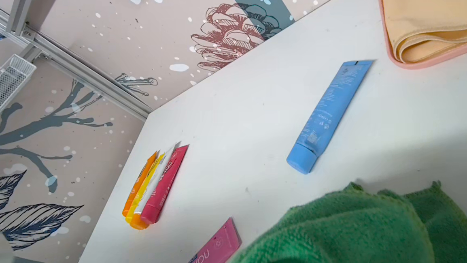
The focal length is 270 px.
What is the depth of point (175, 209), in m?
0.473
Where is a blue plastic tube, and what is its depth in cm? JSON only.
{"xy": [325, 116], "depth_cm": 30.8}
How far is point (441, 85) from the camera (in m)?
0.255
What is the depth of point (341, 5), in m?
0.445
